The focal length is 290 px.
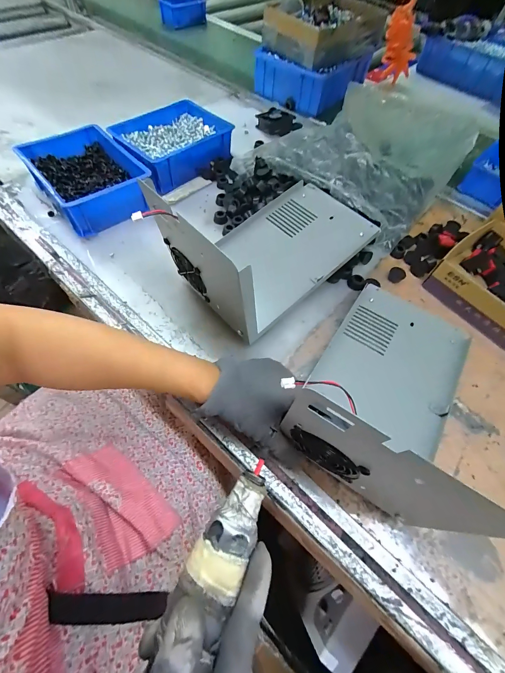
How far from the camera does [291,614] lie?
0.688 m

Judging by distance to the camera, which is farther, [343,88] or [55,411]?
[343,88]

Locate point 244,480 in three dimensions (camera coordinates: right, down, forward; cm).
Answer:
(-0.6, 11.0, 22.5)

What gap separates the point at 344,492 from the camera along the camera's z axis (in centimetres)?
31.7

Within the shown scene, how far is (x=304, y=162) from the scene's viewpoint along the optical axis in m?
0.508

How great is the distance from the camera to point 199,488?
38.2 centimetres

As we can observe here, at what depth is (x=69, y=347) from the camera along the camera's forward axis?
275 millimetres

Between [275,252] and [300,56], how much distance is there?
1.809 ft

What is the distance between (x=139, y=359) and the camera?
281 millimetres

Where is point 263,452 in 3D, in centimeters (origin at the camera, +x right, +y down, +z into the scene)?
(1.2, 12.8, 32.5)

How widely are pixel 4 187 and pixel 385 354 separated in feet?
2.284

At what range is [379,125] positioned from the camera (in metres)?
0.626

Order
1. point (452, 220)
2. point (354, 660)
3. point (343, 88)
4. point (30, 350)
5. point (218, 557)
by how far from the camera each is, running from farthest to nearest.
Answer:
point (343, 88), point (452, 220), point (354, 660), point (30, 350), point (218, 557)

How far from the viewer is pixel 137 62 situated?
919mm

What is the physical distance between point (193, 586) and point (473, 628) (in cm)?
26.3

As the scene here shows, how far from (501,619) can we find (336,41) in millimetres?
989

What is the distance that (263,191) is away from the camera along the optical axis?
52.0 centimetres

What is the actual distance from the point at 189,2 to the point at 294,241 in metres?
1.222

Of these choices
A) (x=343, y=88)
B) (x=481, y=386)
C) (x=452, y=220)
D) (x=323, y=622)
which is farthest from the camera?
(x=343, y=88)

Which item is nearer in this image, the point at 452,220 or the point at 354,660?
the point at 354,660

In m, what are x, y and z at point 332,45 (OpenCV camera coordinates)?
(0.176, -0.640, 0.648)

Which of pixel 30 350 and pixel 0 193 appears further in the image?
pixel 0 193

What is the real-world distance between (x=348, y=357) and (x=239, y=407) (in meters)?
0.175
